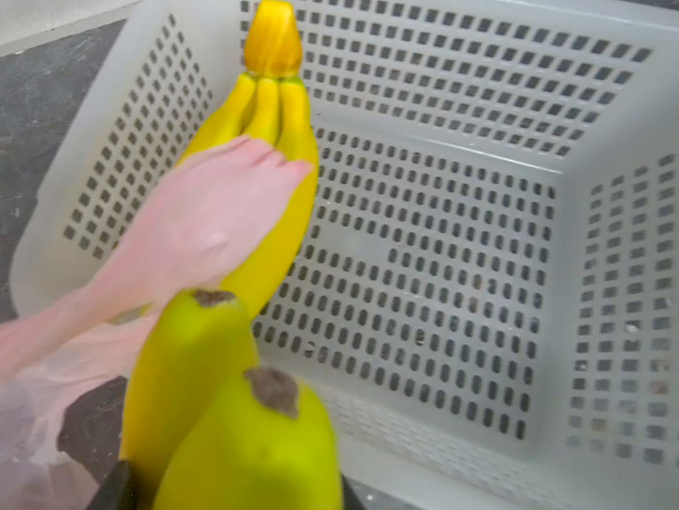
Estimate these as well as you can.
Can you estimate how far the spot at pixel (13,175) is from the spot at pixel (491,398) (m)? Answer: 0.402 meters
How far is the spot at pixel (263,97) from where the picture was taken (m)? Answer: 0.243 meters
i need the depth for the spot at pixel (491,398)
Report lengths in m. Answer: 0.306 meters
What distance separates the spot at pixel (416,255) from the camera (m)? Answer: 0.323 meters
